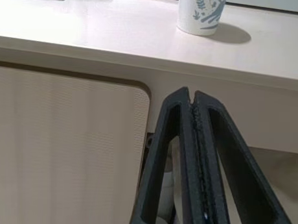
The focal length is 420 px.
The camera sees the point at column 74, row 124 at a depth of 523 mm.
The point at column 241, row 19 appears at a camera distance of 633 mm.
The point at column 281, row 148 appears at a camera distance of 541 mm.
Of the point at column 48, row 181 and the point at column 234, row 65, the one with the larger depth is the point at column 48, row 181.
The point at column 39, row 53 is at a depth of 485 mm.
